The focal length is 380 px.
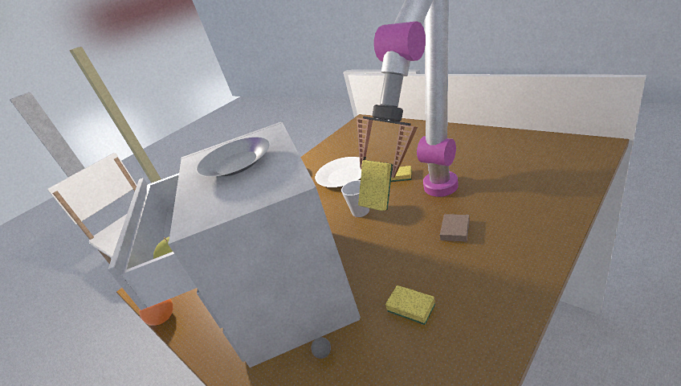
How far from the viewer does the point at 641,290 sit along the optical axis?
1698 millimetres

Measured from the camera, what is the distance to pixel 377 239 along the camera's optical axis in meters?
1.11

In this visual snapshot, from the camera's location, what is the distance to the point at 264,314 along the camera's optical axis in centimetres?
79.7

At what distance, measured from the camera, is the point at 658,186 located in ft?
7.19

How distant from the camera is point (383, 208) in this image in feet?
3.01

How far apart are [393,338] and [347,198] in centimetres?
46.7

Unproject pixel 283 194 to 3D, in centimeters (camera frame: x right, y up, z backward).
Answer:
(-10.4, -0.2, -69.8)

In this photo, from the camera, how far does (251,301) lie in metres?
0.77

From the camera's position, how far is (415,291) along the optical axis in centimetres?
88.3

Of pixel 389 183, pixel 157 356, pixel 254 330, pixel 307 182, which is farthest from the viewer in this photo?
pixel 157 356

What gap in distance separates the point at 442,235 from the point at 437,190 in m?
0.20

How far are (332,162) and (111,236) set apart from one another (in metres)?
1.66

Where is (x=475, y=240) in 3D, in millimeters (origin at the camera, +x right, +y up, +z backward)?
(357, -126, -1005)

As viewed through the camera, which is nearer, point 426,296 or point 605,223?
point 426,296

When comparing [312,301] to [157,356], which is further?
[157,356]

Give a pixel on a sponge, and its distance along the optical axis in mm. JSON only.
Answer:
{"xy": [375, 185], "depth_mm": 926}

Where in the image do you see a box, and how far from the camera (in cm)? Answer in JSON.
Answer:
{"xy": [454, 227], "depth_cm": 103.3}

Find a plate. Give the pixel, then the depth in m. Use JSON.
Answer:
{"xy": [339, 172], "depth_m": 1.472}

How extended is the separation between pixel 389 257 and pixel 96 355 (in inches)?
81.75

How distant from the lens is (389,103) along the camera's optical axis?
88.1 centimetres
